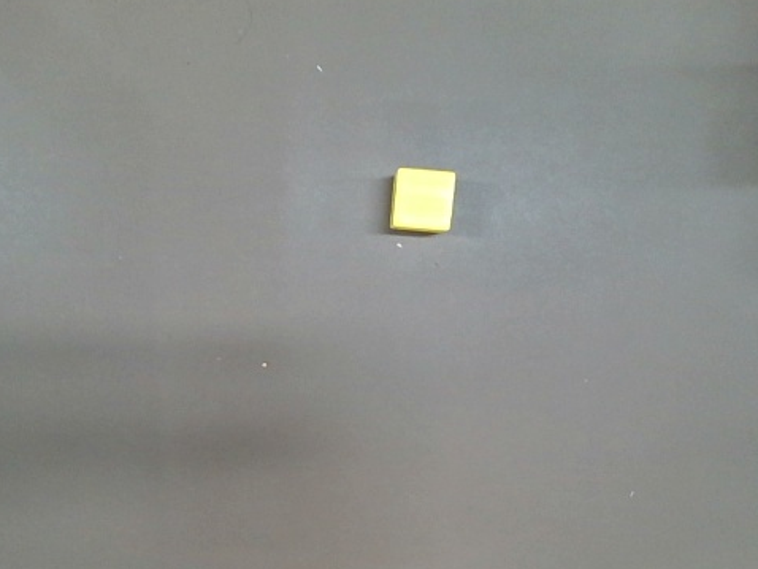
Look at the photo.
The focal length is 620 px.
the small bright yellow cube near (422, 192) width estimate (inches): 1.9
